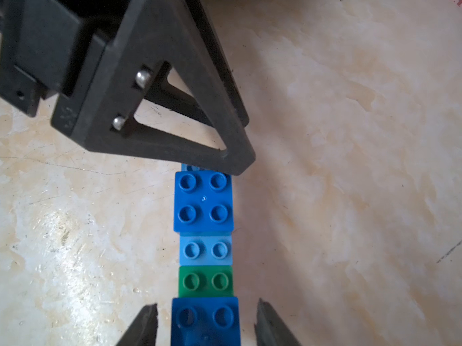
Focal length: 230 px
How far into the scene is the blue block at <205, 324>, counting from the camera, in centimeters? No need to be exact. Just the number. 10
What three-part shift, in the hand's frame, reaches the green brick at <202, 280>, in centimeters? No need to be exact. left by 0 / up by 0 / forward by 2
